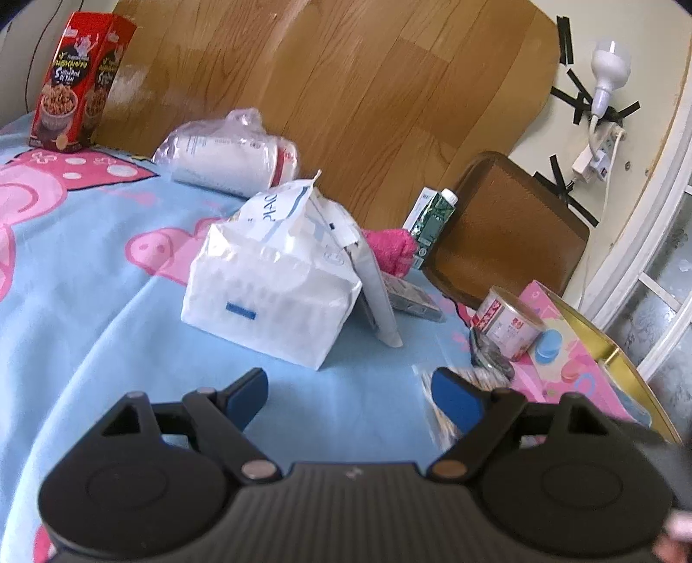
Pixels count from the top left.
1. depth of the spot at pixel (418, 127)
About 0.448 m
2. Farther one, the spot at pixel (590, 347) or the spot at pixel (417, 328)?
The spot at pixel (590, 347)
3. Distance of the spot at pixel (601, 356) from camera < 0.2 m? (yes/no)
No
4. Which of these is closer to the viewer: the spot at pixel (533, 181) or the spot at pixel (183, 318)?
The spot at pixel (183, 318)
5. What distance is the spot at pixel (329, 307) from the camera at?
About 0.166 m
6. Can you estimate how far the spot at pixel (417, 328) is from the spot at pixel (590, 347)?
About 0.467 m
